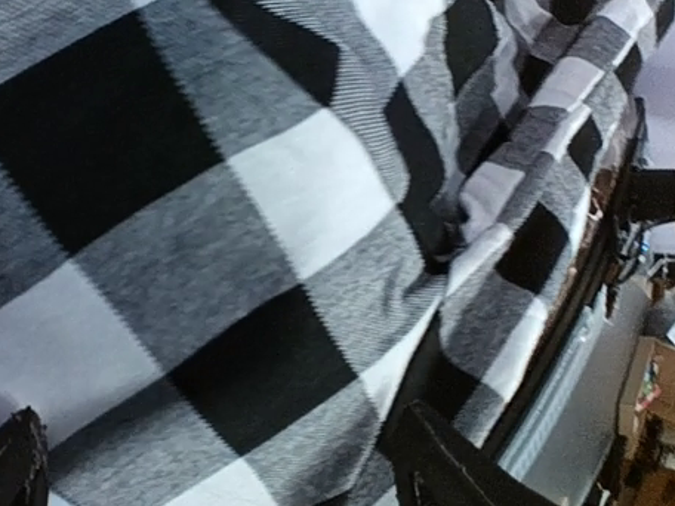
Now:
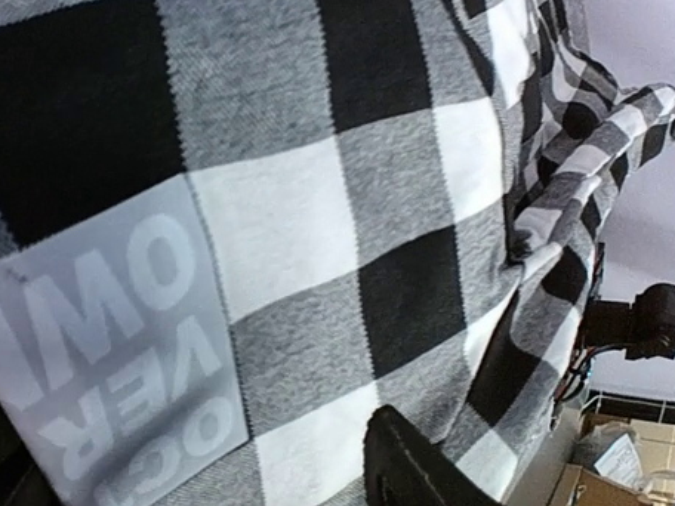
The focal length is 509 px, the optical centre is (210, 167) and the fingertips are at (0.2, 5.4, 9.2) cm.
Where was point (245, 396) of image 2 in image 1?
out of view
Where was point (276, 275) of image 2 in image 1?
[62, 410]
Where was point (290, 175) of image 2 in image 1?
[26, 321]
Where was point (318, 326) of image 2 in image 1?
[143, 435]
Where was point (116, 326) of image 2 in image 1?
out of view
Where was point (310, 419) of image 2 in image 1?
[175, 504]
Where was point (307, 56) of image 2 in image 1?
out of view
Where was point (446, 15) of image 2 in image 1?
[221, 26]
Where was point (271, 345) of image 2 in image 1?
[93, 466]
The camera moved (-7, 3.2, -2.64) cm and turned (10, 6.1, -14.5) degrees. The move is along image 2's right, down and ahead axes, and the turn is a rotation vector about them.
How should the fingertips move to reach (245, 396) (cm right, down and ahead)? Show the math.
In image 1: out of view, so can't triangulate
Depth by eye ~ 10.5 cm
Right of the camera ~ 0.8 cm
Down from the camera ~ 5.1 cm
From the fingertips = (right, down, depth) - fingertips = (0.8, 5.1, 10.5) - (0.2, 5.4, 9.2) = (0.6, -0.3, 1.3) cm
Between the fingers? maybe
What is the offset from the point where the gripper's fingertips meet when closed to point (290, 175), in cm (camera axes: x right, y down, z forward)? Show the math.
In image 1: (26, 321)
Lens distortion: noticeable, but triangulation still works here
Corrected for the turn = (26, 321) rotated by (-10, -6.1, 14.5) degrees = (-102, 368)
Shift in x = -102 - 290 = -392 px
Pixels from centre = -102 - 210 = -312 px
Depth = (focal length * move right - pixels from centre * move ahead) / shift = (509 * (-7) - (-312) * (-2.64)) / (-392) = (-3563 - 823.68) / (-392) = -4386.68 / (-392) = 11.2 cm
Right of the camera = (x - centre x) * depth / focal length = (290 - 210) * 11.2 / 509 = 1.8 cm
Down from the camera = (y - centre y) * depth / focal length = (175 - 167) * 11.2 / 509 = 0.2 cm
From the fingertips = (right, down, depth) - fingertips = (1.8, 0.2, 11.2) - (0.2, 5.4, 9.2) = (1.6, -5.2, 2.0) cm
Between the fingers? no
